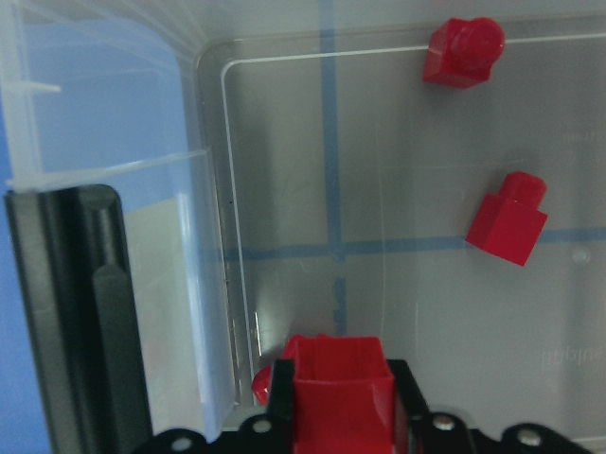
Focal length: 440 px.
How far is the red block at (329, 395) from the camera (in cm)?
13.2
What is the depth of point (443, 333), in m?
0.329
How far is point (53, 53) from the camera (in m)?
0.149
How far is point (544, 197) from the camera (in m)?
0.310
